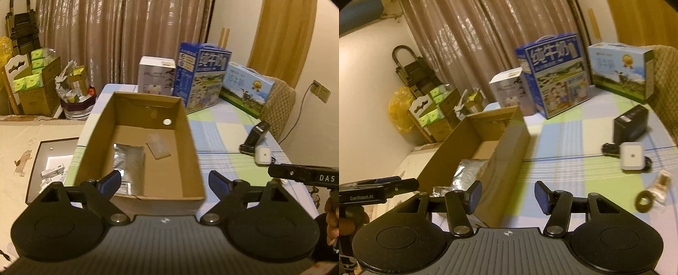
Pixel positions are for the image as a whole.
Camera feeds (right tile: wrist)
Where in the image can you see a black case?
[630, 124]

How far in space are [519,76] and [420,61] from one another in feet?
6.200

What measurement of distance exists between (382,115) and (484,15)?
58.26 inches

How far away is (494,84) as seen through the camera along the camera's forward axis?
59.4cm

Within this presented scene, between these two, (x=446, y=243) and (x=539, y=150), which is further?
(x=539, y=150)

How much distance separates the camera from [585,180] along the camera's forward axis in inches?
13.47

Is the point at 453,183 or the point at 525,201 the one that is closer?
the point at 525,201

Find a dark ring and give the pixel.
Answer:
[643,200]

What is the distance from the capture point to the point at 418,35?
1437mm

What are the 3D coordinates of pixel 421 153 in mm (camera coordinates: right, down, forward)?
(-899, 77, 1443)

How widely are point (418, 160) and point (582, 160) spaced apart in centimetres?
146.6

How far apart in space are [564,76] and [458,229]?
0.569 m

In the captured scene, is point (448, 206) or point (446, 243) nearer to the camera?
point (446, 243)

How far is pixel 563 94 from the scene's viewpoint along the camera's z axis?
0.540m

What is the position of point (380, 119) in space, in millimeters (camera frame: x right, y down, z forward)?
(-1378, -290, 1265)

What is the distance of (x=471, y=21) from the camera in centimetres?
123.3

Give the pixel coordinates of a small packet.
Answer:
(662, 186)

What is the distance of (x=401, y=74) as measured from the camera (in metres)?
1.418

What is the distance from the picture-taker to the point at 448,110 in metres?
1.303

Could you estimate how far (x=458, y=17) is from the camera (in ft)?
3.930
